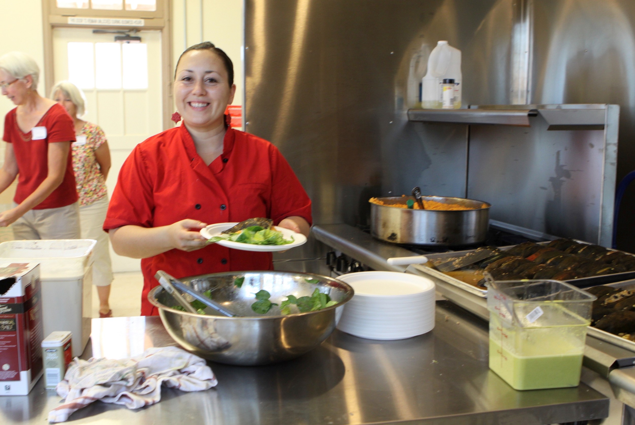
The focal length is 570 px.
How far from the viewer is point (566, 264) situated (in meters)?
1.80

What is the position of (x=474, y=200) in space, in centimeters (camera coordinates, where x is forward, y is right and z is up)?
(243, 66, 5)

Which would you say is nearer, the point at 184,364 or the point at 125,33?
the point at 184,364

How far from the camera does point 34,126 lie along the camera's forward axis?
333cm

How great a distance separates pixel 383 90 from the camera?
2.87 metres

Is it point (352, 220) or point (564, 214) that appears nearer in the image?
point (564, 214)

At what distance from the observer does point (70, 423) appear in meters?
0.99

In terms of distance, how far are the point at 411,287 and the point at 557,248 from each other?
2.61 ft

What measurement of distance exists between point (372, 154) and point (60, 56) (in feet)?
12.0

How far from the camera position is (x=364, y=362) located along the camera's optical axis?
126 centimetres

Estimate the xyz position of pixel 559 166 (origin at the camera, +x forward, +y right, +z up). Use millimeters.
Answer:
(2402, 1013, 194)

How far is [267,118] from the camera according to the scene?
274cm

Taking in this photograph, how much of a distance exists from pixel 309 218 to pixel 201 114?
1.70 ft

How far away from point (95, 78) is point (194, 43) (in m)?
0.98

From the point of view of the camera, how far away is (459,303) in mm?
1612

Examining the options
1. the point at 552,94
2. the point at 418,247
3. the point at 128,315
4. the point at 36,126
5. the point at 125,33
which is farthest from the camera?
the point at 125,33

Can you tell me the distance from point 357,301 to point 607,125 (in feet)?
3.67

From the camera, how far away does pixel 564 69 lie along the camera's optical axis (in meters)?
2.61

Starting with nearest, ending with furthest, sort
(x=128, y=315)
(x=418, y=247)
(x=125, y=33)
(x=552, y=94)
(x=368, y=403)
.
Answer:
(x=368, y=403) < (x=418, y=247) < (x=552, y=94) < (x=128, y=315) < (x=125, y=33)

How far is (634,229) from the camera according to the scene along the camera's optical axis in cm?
235

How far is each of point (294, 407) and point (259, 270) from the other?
48cm

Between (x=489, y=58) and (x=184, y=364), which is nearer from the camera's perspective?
(x=184, y=364)

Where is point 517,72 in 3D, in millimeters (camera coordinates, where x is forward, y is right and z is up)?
(2938, 1023, 717)
